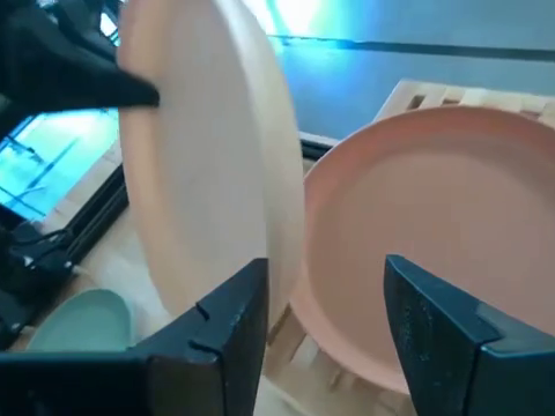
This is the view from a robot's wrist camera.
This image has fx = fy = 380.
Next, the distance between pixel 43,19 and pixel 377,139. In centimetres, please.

about 21.7 centimetres

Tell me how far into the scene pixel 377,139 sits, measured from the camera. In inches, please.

about 10.7 inches

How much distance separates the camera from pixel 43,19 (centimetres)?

about 20.8 centimetres

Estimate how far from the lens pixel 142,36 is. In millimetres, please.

about 220 millimetres

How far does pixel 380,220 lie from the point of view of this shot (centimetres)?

about 24.8 centimetres

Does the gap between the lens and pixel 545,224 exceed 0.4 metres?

no

